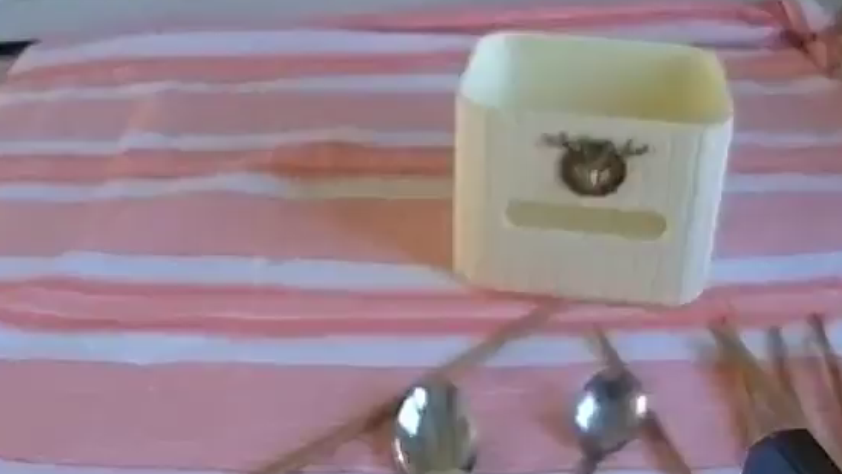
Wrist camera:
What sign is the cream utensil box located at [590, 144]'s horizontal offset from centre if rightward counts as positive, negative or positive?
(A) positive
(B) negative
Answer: (A) positive
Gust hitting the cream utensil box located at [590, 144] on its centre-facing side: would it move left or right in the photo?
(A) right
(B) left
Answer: (A) right
